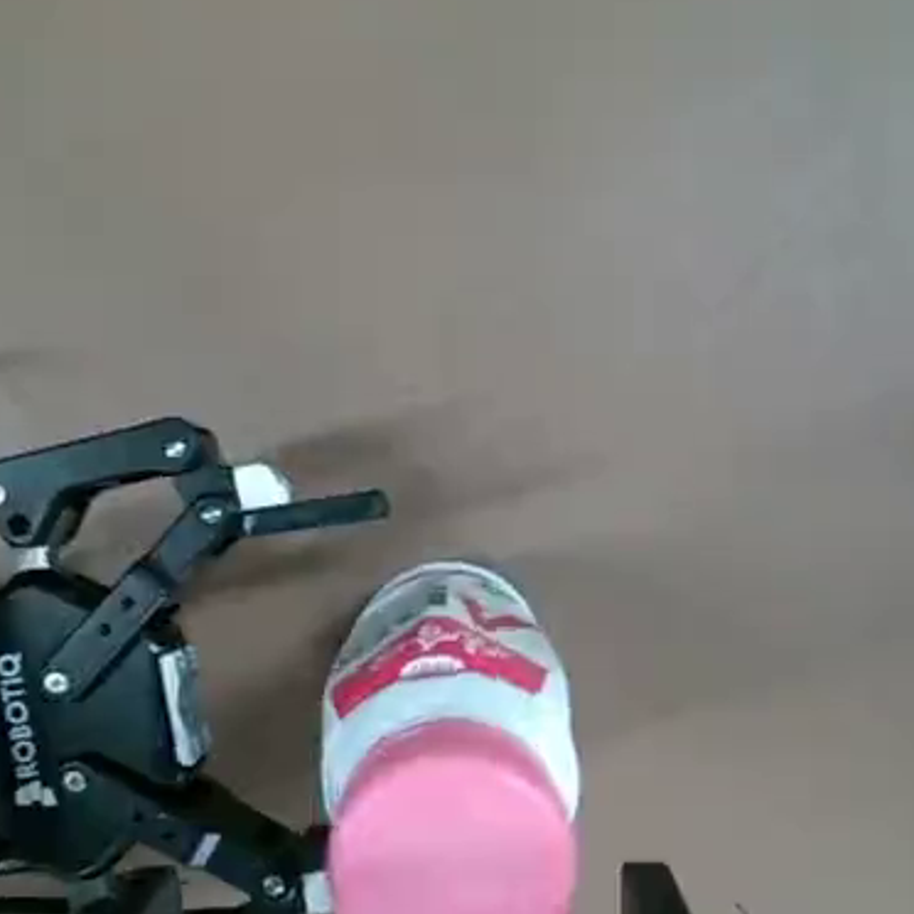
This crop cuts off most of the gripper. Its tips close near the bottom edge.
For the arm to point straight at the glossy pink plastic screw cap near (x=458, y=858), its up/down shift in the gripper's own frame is 1cm up.
